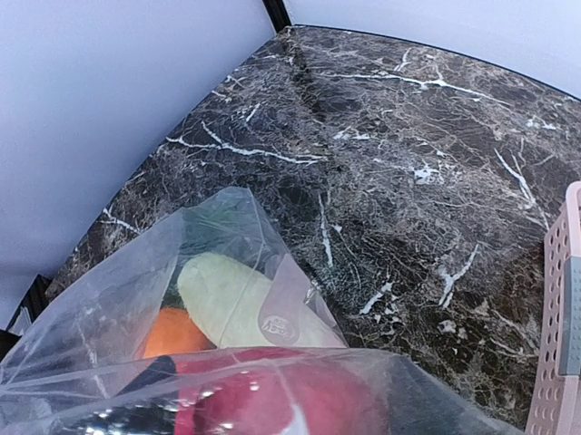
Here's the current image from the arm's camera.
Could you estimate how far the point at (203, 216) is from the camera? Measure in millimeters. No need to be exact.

~374 mm

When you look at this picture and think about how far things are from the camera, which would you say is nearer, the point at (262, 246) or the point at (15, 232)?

the point at (262, 246)

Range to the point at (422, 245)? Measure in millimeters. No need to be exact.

~272 mm

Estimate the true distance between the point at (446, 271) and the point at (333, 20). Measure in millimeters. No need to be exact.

~522 mm

